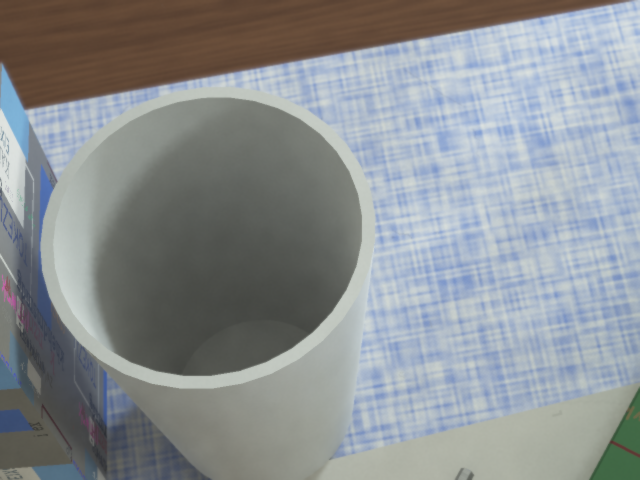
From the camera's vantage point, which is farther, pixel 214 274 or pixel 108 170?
pixel 214 274

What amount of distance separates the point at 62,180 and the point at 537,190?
0.17 metres

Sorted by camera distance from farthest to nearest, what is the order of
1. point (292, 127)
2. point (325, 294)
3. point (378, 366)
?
point (378, 366)
point (325, 294)
point (292, 127)

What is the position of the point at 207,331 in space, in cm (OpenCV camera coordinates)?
(-3.3, 2.7, 47.1)

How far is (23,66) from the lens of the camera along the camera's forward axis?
142.1 centimetres

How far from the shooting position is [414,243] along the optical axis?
0.49 m

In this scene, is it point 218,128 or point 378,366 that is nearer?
point 218,128

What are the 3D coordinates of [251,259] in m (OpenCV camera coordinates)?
(-0.019, 0.005, 0.447)

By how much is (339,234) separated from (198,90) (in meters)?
0.05

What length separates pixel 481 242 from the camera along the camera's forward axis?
48.8 cm

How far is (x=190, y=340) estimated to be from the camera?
1.532 ft

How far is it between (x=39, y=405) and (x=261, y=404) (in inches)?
2.19

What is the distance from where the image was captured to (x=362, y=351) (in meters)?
0.47

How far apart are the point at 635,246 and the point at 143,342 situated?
0.15 metres

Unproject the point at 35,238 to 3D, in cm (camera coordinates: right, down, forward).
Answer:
(-7.0, 0.0, 39.7)

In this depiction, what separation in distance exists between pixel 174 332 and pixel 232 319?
0.02 metres

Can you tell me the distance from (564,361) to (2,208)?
0.596 ft

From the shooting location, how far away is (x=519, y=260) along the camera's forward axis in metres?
0.48

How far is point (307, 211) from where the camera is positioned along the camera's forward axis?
1.357ft

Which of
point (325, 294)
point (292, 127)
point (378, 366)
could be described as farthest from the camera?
point (378, 366)

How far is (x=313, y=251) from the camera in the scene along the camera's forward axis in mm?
429

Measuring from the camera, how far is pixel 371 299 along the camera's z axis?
482mm
